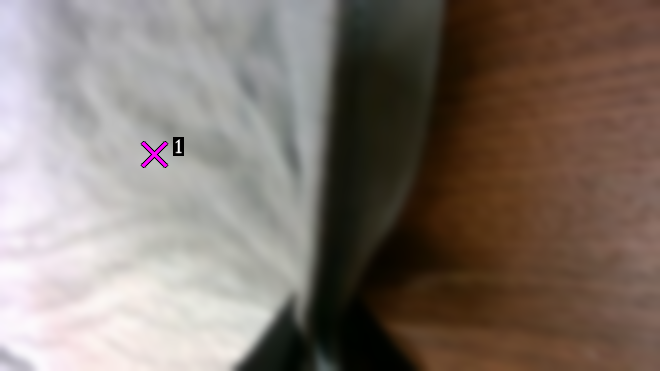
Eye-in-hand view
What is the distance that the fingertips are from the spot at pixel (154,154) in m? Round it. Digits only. 0.07
